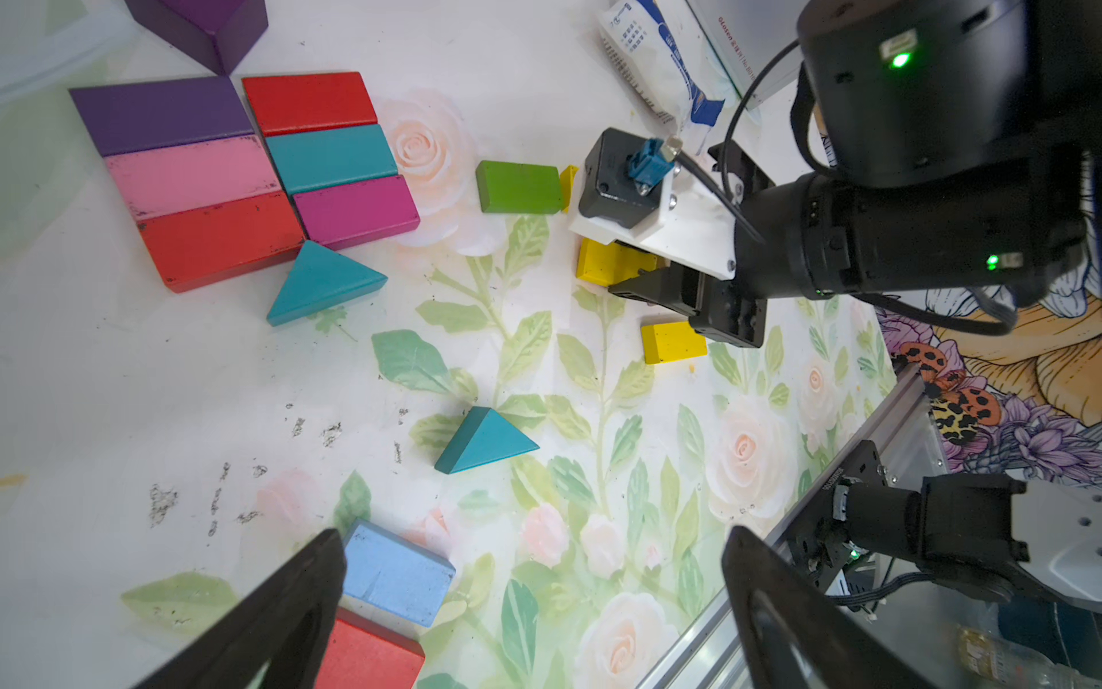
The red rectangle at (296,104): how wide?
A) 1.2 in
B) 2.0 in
A
